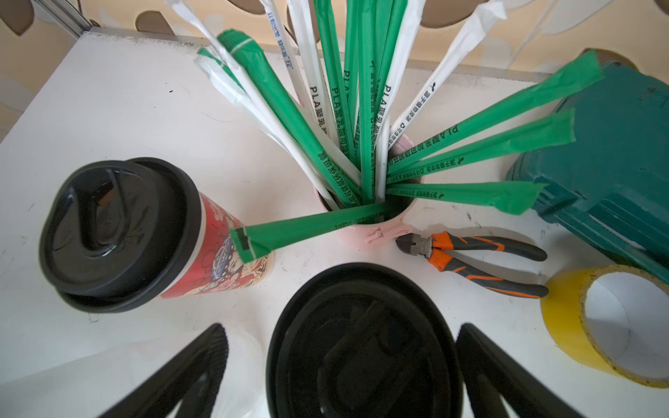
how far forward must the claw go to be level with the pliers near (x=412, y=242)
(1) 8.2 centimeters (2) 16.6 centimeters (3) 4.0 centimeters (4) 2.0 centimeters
2
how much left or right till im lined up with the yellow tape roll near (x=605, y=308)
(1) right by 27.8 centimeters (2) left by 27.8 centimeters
1
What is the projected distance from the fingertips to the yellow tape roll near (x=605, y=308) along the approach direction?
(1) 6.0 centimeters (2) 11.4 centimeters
2
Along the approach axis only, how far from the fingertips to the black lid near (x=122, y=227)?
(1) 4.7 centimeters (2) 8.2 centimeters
1
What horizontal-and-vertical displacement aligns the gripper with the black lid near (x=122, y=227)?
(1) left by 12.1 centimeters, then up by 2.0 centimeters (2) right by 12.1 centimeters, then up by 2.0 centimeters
1
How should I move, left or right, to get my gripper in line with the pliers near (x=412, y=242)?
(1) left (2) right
2
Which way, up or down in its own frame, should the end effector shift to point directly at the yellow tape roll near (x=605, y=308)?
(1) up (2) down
2
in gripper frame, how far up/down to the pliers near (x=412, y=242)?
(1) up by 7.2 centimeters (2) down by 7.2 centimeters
2
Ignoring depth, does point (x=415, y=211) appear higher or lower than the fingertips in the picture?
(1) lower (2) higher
2
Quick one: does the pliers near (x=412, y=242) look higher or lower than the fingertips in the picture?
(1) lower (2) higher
2
